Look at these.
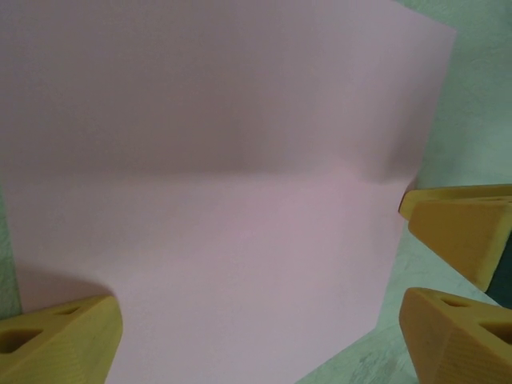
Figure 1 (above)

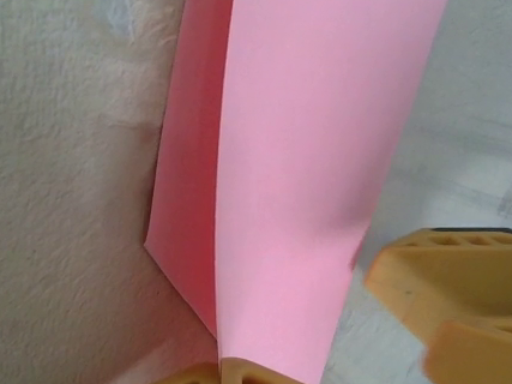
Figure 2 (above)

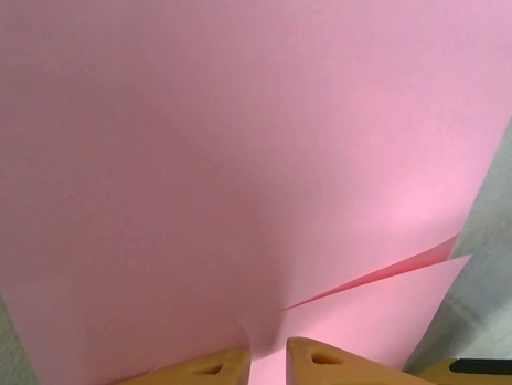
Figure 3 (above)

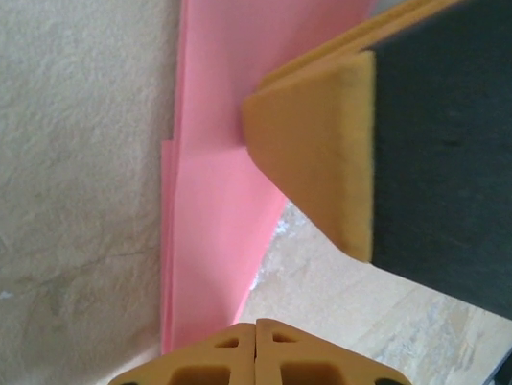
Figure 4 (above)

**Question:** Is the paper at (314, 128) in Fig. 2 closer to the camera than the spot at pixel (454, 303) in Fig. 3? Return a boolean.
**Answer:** True

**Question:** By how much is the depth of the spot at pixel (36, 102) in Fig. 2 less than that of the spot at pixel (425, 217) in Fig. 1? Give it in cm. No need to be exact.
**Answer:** 8 cm

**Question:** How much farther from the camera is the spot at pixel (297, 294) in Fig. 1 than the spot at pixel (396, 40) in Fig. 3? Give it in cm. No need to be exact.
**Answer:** 8 cm

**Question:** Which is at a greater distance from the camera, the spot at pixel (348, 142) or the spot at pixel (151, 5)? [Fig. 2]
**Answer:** The spot at pixel (348, 142)

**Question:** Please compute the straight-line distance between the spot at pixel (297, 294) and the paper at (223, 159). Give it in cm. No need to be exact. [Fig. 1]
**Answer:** 8 cm

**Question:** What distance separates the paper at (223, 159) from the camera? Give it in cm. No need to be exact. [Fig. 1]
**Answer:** 10 cm

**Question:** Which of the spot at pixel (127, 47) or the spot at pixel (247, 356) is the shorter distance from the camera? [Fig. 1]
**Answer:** The spot at pixel (127, 47)

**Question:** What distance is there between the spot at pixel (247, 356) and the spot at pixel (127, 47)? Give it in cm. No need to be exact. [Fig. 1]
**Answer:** 13 cm

